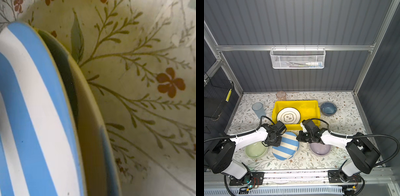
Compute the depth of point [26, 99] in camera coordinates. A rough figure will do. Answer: 15 cm
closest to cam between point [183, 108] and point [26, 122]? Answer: point [183, 108]
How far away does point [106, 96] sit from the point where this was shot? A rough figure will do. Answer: 16 cm
